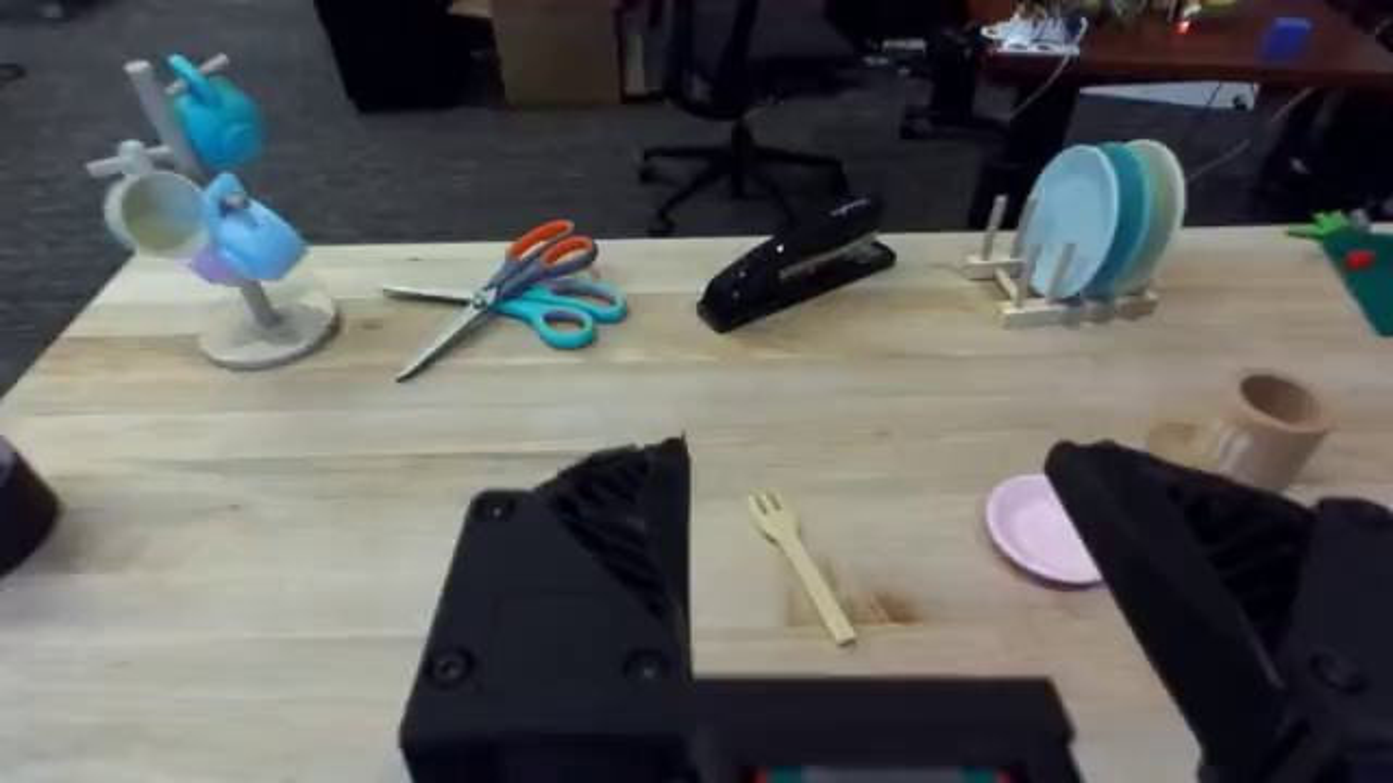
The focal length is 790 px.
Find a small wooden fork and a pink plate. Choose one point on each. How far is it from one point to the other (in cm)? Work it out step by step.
Small wooden fork: at (804, 568), depth ≈ 45.6 cm
Pink plate: at (1034, 529), depth ≈ 47.2 cm
Difference across the image ≈ 14.1 cm
Depth difference = 47.2 - 45.6 = 1.6 cm
Total distance = √(difference across the image² + depth difference²) = √(14.1² + 1.6²) = 14.2 cm
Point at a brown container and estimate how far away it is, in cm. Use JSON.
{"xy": [1267, 425], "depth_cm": 45.9}
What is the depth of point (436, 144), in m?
2.847
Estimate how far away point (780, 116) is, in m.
2.980
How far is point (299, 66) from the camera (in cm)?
342.0
